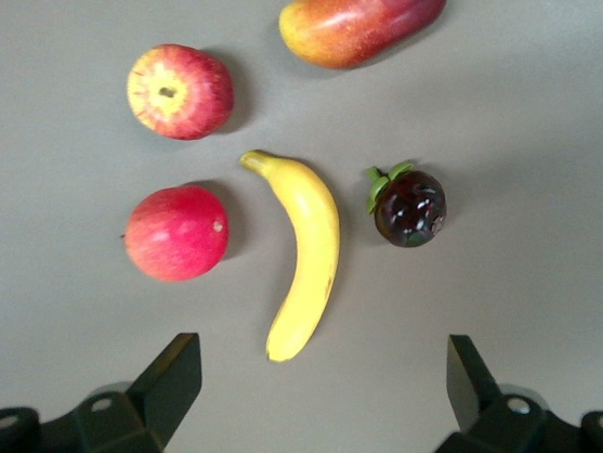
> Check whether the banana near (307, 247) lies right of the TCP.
no
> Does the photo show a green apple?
no
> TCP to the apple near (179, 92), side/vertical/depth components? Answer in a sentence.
To bring the fingertips to the apple near (179, 92), the gripper must move 11 centimeters left, 12 centimeters up and 14 centimeters forward.
